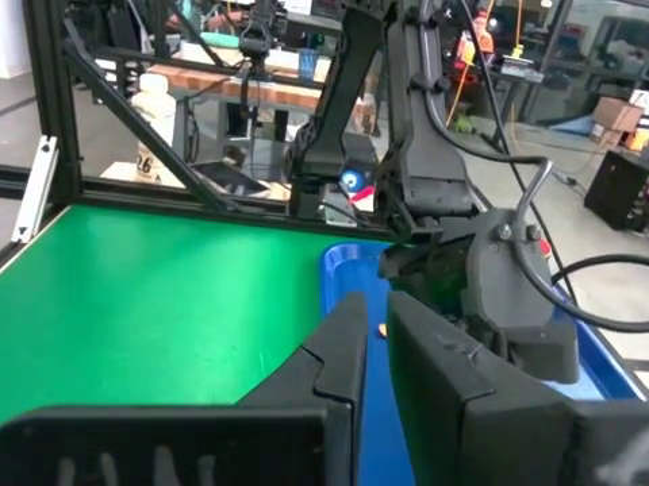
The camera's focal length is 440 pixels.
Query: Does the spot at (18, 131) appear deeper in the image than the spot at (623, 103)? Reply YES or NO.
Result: NO.
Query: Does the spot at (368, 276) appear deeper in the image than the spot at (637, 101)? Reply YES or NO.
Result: NO.
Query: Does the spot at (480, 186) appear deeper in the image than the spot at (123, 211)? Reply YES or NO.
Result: YES.
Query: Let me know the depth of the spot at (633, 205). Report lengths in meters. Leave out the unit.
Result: 3.03
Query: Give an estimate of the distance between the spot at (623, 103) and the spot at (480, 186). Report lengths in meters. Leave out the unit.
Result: 2.63
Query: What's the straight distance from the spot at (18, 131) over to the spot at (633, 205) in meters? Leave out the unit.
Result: 4.29
